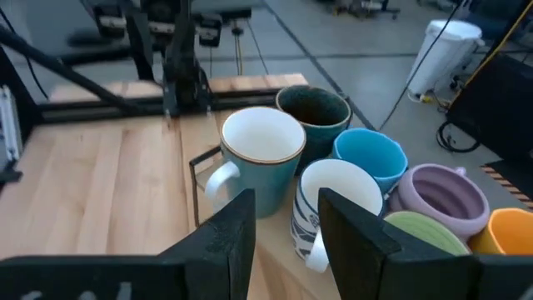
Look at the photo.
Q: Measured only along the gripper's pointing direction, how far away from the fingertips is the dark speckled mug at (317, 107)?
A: Approx. 11.9 inches
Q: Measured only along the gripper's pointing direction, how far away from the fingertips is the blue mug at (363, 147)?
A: Approx. 9.7 inches
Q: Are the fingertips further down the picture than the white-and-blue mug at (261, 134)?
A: Yes
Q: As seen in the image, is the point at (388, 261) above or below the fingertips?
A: Below
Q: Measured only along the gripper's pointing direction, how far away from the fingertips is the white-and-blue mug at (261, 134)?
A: Approx. 7.6 inches
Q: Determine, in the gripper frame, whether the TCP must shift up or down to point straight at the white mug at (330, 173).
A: Down
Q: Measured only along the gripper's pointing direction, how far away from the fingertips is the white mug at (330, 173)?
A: Approx. 6.4 inches
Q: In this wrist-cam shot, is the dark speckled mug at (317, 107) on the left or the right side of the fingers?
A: Right
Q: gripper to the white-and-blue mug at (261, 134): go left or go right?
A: Left
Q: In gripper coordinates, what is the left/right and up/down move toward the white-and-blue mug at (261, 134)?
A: Left by 0.6 inches, then down by 1.3 inches
